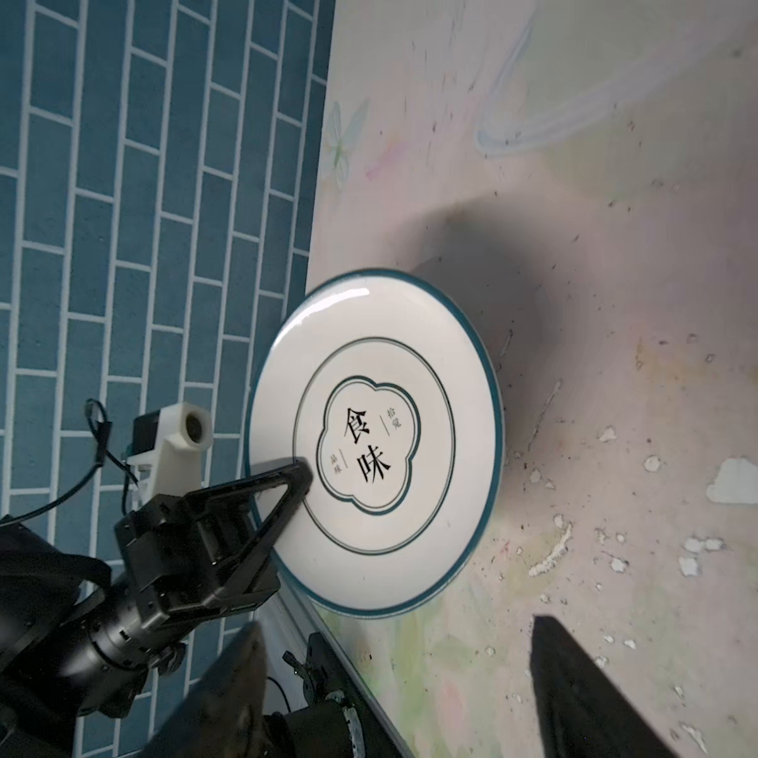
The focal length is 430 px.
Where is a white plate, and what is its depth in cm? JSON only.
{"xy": [376, 398], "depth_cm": 25.4}
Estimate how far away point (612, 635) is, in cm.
20.3
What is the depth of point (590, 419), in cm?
21.9
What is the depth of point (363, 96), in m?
0.452
